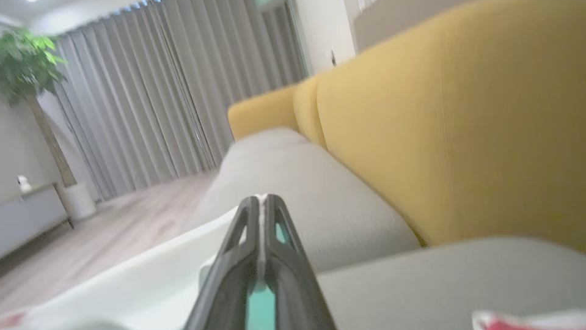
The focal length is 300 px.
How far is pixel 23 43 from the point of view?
8.381 ft

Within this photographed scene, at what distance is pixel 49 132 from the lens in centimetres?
283.4

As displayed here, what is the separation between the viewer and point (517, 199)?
0.519 meters

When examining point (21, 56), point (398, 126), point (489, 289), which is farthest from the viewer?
point (21, 56)

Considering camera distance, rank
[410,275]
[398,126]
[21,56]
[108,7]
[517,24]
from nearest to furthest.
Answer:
[410,275]
[517,24]
[398,126]
[21,56]
[108,7]

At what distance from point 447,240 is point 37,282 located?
2.142m

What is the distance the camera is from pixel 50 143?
9.263 feet

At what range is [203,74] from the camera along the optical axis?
3427mm

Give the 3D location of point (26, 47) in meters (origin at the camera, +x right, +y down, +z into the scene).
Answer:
(-2.489, -1.116, 2.567)

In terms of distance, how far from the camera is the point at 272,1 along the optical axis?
287.2 cm

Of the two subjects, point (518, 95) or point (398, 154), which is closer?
point (518, 95)

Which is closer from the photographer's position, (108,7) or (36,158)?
(36,158)

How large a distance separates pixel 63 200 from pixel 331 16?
2.792 m

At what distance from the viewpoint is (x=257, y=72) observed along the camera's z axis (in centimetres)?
347.6

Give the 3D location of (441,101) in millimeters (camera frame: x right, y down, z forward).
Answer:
(233, -100, 509)

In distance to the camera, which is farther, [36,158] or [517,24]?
[36,158]

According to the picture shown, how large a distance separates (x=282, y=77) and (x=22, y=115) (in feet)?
8.867

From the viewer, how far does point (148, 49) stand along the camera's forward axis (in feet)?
10.858

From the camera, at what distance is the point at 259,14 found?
11.026ft

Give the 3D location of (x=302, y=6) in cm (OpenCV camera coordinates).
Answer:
(7.4, -139.9, 275.5)

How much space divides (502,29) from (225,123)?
3293mm

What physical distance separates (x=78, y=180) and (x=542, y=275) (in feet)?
13.029

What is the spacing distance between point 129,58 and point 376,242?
3.661 meters
